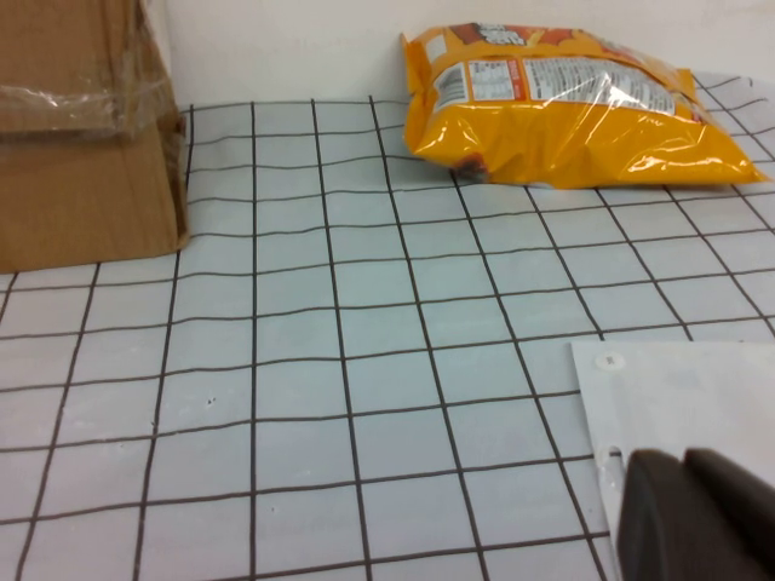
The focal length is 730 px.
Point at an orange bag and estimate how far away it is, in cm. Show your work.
Position in the image: (570, 104)
Opposite edges: (410, 98), (711, 118)
Apparent size = √((711 - 410)² + (118 - 98)²) = 302 px
Real size ≈ 22.1 cm
Depth = focal length × real size / apparent size = 730 × 22.1 / 302 = 53.4 cm
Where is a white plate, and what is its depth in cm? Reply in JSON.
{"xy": [690, 392], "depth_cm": 39.8}
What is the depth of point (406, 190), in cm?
53.9
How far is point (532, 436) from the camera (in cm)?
37.3
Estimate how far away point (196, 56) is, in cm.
58.9
